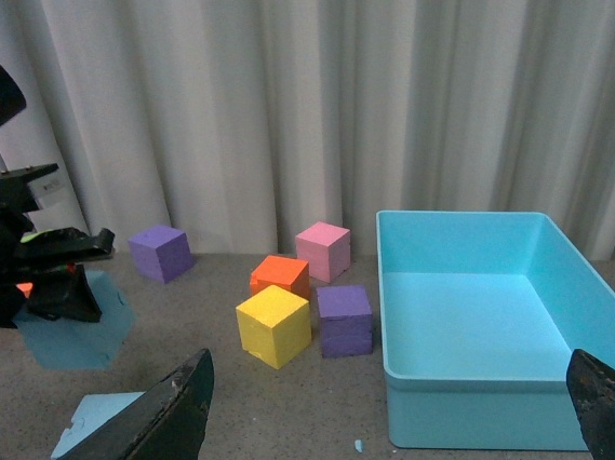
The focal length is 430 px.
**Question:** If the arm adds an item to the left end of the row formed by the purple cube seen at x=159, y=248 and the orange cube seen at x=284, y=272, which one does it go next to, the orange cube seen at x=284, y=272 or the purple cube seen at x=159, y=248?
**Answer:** the purple cube

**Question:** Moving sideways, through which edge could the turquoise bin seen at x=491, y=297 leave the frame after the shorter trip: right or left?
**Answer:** right

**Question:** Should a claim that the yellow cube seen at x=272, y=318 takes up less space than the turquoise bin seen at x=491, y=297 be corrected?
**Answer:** no

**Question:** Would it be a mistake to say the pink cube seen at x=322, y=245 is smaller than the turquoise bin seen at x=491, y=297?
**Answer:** no

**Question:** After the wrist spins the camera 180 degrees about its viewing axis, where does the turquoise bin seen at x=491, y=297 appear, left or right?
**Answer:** left

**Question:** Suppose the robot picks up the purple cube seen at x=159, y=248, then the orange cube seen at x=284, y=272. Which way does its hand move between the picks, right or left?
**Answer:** right

